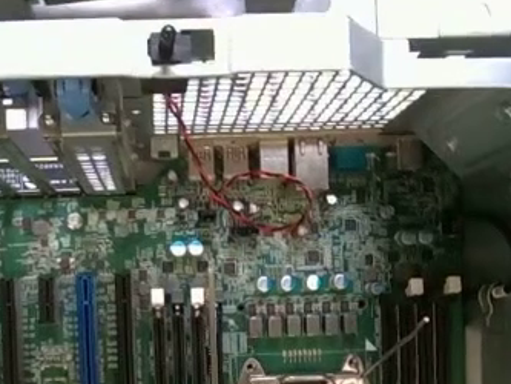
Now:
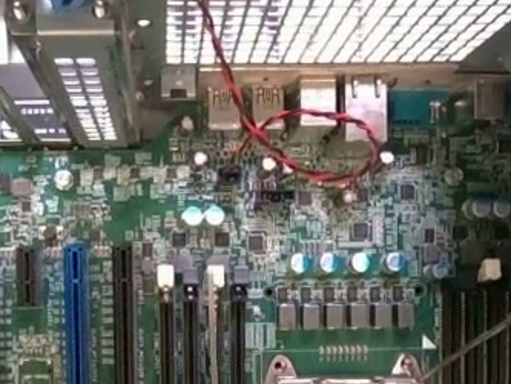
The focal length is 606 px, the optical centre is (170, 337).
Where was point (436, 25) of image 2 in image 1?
[355, 109]
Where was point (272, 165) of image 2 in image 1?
[241, 206]
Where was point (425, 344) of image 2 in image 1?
[368, 347]
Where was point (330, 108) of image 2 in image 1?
[284, 164]
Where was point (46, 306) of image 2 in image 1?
[62, 322]
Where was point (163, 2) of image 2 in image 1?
[150, 99]
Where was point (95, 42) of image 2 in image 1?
[103, 139]
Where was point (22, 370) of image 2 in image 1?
[43, 374]
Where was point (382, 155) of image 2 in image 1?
[328, 198]
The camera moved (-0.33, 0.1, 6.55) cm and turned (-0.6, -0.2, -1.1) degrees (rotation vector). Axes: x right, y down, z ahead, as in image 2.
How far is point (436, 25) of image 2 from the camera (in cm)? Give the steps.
Match in image 1: (355, 109)
Lens distortion: small
Corrected for the turn = (355, 109) rotated by (0.6, 0.2, 1.1) degrees = (362, 105)
Shift in y = 105 - 25 = 80 px
Pixels from centre = 105 - 337 = -232 px
Depth = (focal length × move down - pixels from centre × move ahead) / shift = (606 × 0.1 - (-232) × 6.55) / 80 = (60.6 - (-1519.6)) / 80 = 1580.2 / 80 = 19.8 cm
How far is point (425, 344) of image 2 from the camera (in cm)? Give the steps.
Match in image 1: (368, 347)
Lens distortion: small
Corrected for the turn = (368, 347) rotated by (0.6, 0.2, 1.1) degrees = (370, 344)
Shift in x = 370 - 425 = -55 px
Pixels from centre = 370 - 170 = 200 px
Depth = (focal length × move right - pixels from centre × move ahead) / shift = (606 × (-0.33) - 200 × 6.55) / (-55) = (-199.98 - 1310) / (-55) = -1509.98 / (-55) = 27.5 cm
